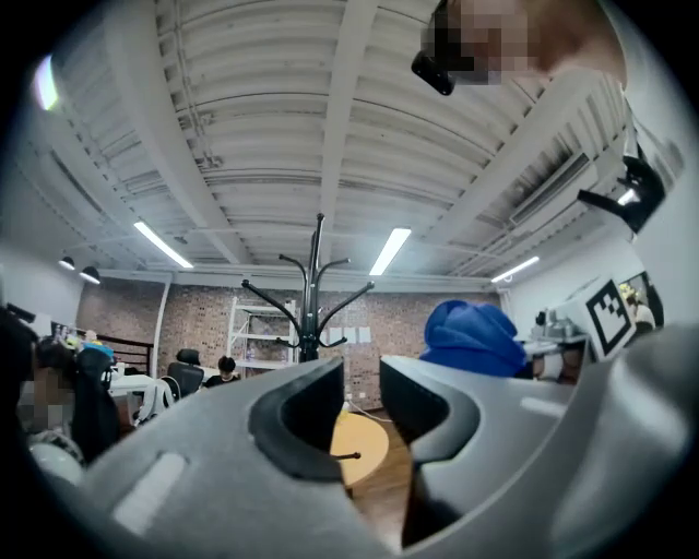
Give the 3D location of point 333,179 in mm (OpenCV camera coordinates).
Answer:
(-186, -845, 1299)

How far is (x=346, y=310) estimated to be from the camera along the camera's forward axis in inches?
116.69

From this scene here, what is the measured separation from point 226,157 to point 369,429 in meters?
2.561

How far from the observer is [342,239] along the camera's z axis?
8.159ft

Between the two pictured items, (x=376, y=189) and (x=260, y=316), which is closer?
(x=376, y=189)

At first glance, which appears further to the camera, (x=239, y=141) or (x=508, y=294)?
(x=508, y=294)

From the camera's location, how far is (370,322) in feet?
9.737

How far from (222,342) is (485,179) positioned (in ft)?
14.283

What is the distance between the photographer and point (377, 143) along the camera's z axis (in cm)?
119.1

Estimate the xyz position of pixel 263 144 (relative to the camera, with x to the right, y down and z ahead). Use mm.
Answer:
(-807, -1173, 1113)

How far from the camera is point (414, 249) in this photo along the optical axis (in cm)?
255.8

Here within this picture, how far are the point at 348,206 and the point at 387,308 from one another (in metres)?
2.039

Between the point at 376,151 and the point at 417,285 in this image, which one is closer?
the point at 376,151

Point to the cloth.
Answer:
[472,337]

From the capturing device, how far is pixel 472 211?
1.596 metres

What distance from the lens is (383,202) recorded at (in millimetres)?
1856

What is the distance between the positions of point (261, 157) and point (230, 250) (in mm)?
1464

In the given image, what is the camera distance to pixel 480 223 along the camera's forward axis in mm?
2096

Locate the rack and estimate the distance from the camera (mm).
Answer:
(314,287), 496 mm
